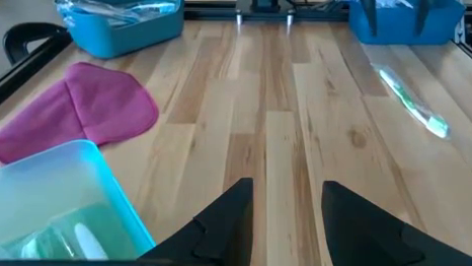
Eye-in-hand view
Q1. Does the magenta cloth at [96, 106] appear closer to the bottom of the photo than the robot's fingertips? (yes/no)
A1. No.

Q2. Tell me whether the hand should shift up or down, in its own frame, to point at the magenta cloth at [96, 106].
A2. down

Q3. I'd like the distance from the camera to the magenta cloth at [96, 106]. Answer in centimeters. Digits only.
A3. 42.9

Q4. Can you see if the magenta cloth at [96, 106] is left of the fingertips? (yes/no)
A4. Yes.

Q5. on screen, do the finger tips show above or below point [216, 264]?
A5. Above.

